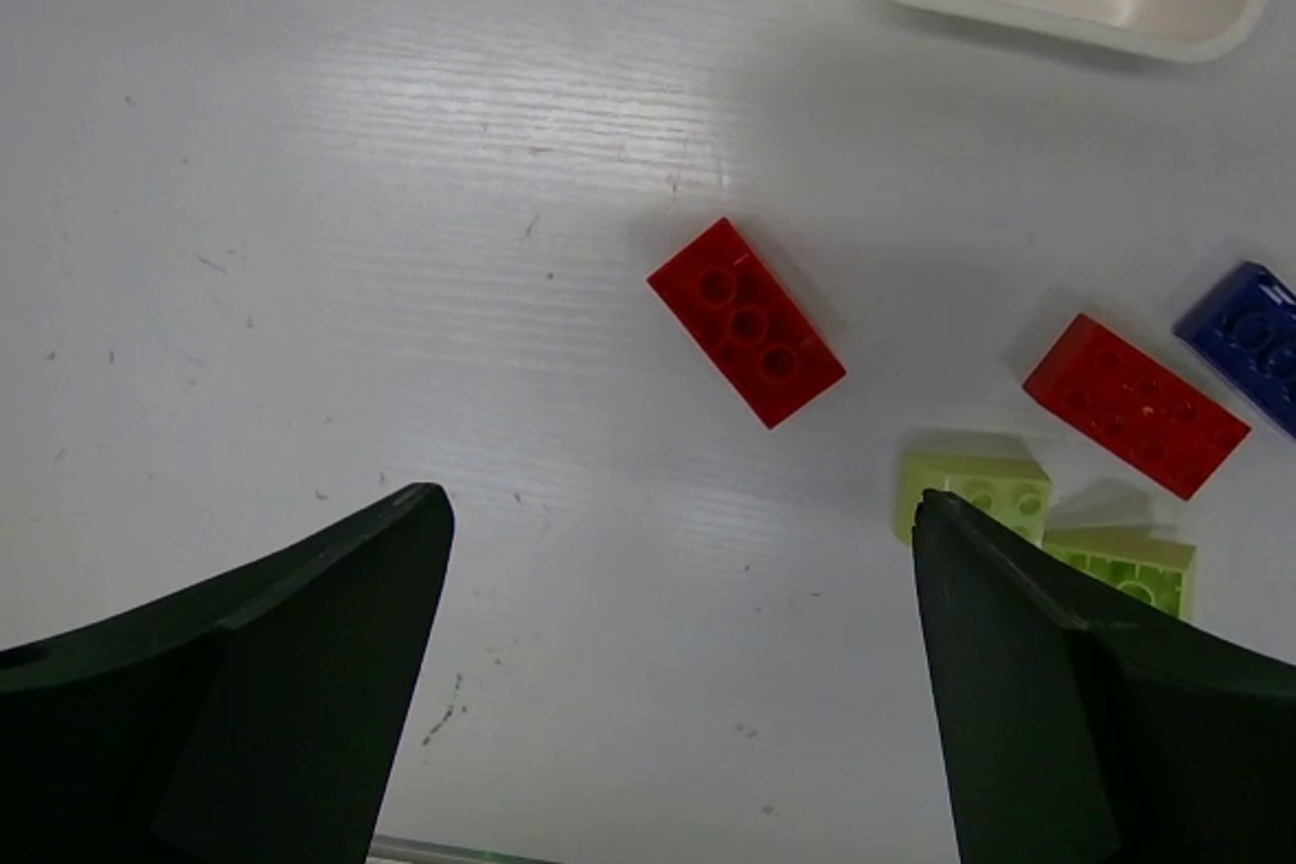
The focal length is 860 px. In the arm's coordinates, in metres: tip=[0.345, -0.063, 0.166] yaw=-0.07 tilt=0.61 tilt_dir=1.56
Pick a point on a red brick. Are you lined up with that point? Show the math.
Red brick: at (746, 323)
Spot straight below the gripper: (702, 354)
Gap right in the picture ≈ 0.014 m
Gap up in the picture ≈ 0.010 m
Picture right, in the arm's axes = (cos(yaw), sin(yaw)) = (cos(-0.07), sin(-0.07)) = (0.998, -0.070)
Picture up, in the arm's axes = (-sin(yaw), cos(yaw)) = (0.070, 0.998)
Move = gap right × picture right + gap up × picture up = 0.014 × (0.998, -0.070) + 0.010 × (0.070, 0.998) = (0.015, 0.009) m
Target = tip + move = (0.345, -0.063) + (0.015, 0.009) = (0.360, -0.054) m
Distance to move = √(0.015² + 0.009²) = 0.017 m
Lined up (within 0.02 m)? 0.017 < 0.02, so yes
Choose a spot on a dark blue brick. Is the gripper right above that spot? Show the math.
Dark blue brick: at (1283, 358)
Spot straight below the gripper: (702, 354)
Gap right in the picture ≈ 0.189 m
Gap up in the picture ≈ -0.001 m
Picture right, in the arm's axes = (cos(yaw), sin(yaw)) = (cos(-0.07), sin(-0.07)) = (0.998, -0.070)
Picture up, in the arm's axes = (-sin(yaw), cos(yaw)) = (0.070, 0.998)
Move = gap right × picture right + gap up × picture up = 0.189 × (0.998, -0.070) + (-0.001) × (0.070, 0.998) = (0.189, -0.014) m
Target = tip + move = (0.345, -0.063) + (0.189, -0.014) = (0.534, -0.077) m
Distance to move = √(0.189² + (-0.014)²) = 0.190 m
Lined up (within 0.02 m)? 0.190 ≥ 0.02, so no
